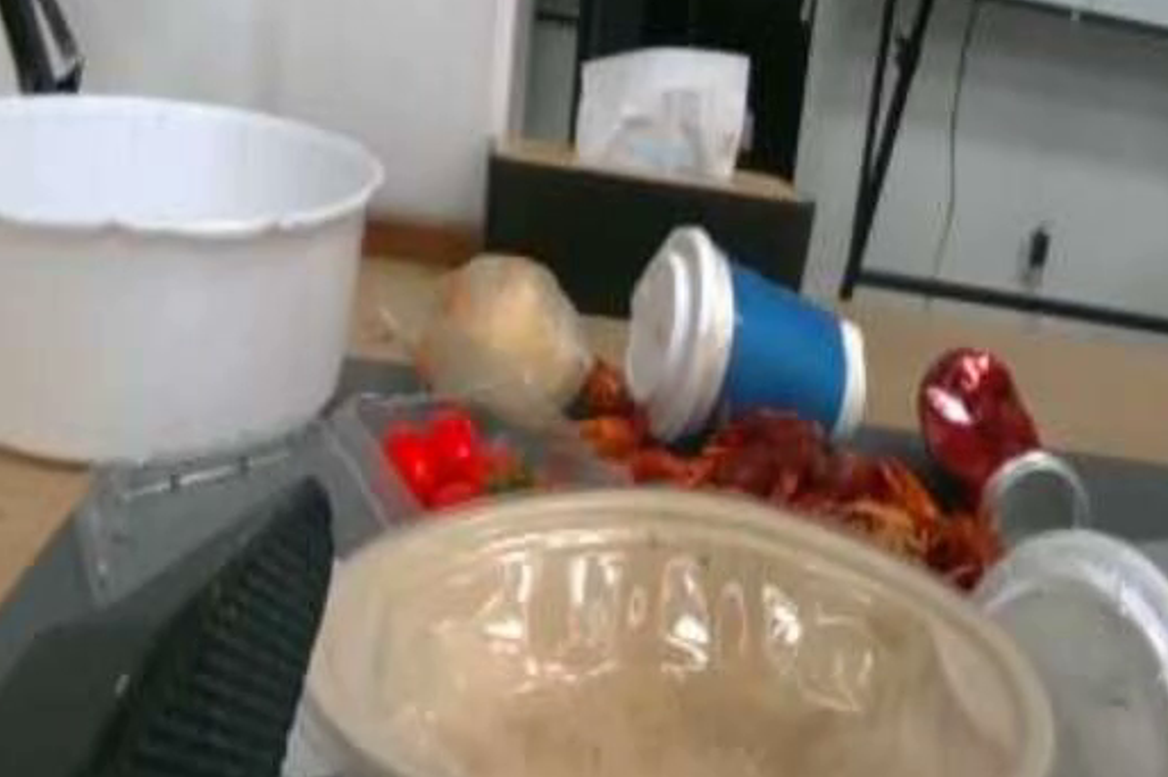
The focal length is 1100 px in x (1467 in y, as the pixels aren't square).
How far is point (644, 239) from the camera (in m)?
0.724
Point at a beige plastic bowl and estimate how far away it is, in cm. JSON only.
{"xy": [689, 730], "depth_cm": 33.6}
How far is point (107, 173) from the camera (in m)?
0.580
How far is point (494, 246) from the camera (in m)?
0.711
